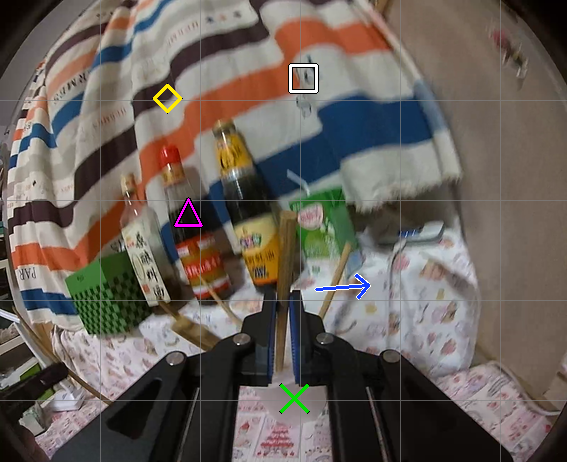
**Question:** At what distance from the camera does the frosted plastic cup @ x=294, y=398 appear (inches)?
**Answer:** 7.2 in.

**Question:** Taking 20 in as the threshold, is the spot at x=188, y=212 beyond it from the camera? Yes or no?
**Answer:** No.

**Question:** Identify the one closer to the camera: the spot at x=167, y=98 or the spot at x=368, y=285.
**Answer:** The spot at x=368, y=285.

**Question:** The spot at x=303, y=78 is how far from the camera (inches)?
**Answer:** 7.6 in.

